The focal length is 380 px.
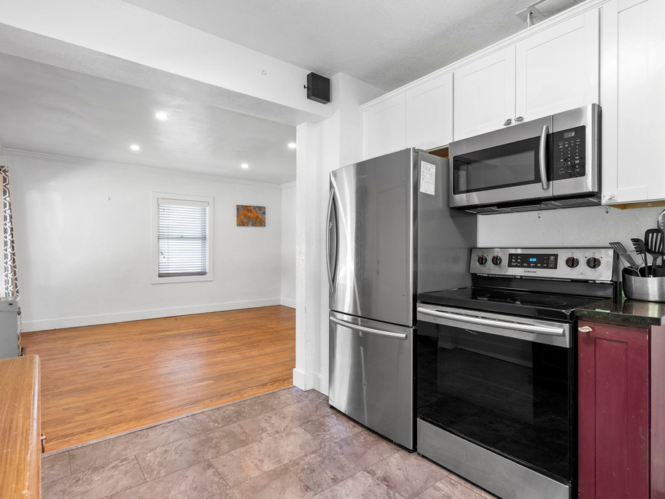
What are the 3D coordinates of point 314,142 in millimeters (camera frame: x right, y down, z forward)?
(-148, -889, 3138)

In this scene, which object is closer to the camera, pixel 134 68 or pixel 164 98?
pixel 134 68

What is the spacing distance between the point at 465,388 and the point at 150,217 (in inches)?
233

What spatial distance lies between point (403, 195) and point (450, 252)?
0.48m

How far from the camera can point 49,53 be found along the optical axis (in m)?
2.06

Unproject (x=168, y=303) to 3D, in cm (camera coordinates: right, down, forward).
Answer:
(-286, 94, 655)

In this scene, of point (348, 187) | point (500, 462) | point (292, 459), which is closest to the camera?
point (500, 462)

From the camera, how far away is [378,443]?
2296 millimetres

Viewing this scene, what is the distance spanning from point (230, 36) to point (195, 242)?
491 cm

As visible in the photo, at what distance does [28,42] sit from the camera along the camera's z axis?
6.43 ft

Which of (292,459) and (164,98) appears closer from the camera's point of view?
(292,459)

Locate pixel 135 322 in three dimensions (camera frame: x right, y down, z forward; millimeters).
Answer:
(-3153, 1175, 6049)

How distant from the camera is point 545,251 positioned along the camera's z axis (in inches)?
85.1

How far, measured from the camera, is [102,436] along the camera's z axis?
2.42m

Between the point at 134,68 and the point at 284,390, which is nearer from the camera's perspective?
the point at 134,68

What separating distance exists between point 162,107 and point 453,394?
11.4ft

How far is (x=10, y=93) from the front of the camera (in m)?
3.25

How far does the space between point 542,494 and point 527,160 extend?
1.56 metres

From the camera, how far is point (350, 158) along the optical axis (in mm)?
3004

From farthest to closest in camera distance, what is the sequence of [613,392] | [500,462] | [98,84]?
[98,84]
[500,462]
[613,392]

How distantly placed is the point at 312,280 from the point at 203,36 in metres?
1.89

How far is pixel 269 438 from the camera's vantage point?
7.71ft

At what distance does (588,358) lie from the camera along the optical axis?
1.52 meters
